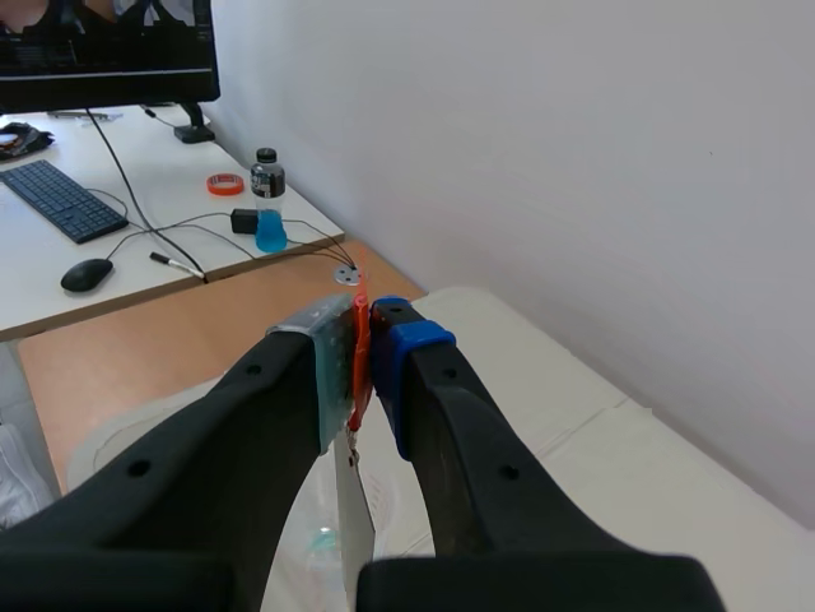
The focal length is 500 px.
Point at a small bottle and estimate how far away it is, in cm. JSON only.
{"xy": [268, 172], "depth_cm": 100.7}
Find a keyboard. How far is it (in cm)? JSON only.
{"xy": [80, 216], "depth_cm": 110.9}
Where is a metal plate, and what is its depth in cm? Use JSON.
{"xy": [347, 277], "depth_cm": 109.8}
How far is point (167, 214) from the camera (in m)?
1.18
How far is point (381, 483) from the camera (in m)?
0.47
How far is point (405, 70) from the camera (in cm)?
90.4
